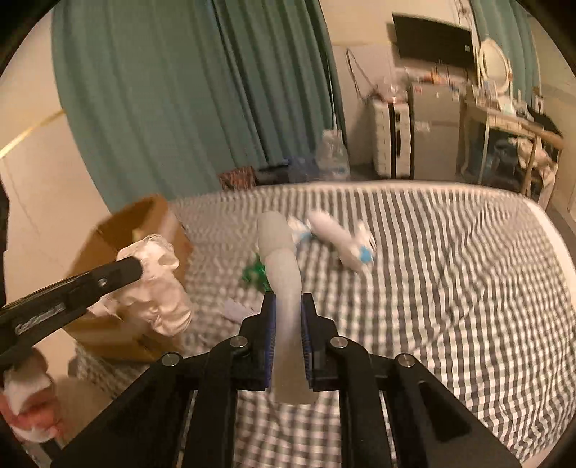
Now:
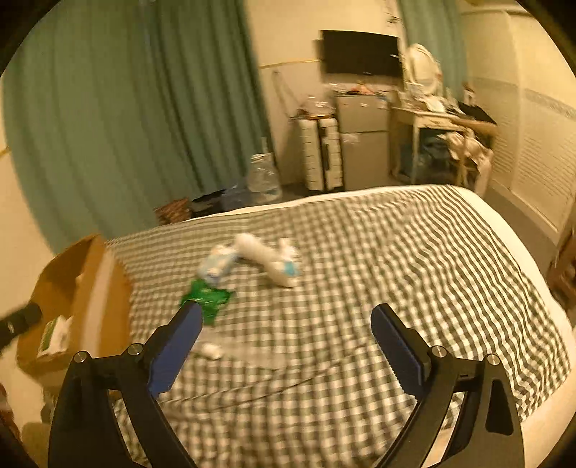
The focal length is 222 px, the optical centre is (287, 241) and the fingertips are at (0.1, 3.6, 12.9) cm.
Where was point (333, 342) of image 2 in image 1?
[397, 339]
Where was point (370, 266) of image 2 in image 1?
[440, 266]
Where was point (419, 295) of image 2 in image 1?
[481, 305]
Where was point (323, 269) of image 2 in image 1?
[394, 260]
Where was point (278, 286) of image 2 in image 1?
[348, 270]
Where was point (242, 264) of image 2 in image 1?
[312, 242]
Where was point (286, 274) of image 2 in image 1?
[361, 261]
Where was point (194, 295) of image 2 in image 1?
[257, 267]
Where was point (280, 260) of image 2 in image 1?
[357, 245]
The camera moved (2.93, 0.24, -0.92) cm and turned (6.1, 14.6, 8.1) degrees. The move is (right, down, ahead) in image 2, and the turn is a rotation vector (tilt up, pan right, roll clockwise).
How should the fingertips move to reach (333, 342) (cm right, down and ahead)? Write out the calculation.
Match in image 1: (397, 339)
Lens distortion: too large to triangulate
Depth: about 24.6 cm
Right of the camera: about 5.6 cm
Down from the camera: about 12.3 cm
From the fingertips = (right, down, depth) - fingertips = (5.6, 12.3, 24.6) - (0.1, 3.6, 12.9) = (5.5, 8.7, 11.7) cm
Is that point where the fingertips would close? no
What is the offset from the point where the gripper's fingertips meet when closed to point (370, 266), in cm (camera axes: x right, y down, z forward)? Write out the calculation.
Match in image 1: (440, 266)
Lens distortion: too large to triangulate
Depth: about 32.4 cm
Right of the camera: about 12.7 cm
Down from the camera: about 3.9 cm
From the fingertips = (right, down, depth) - fingertips = (12.7, 3.9, 32.4) - (0.1, 3.6, 12.9) = (12.6, 0.3, 19.5) cm
Is that point where the fingertips would close? no
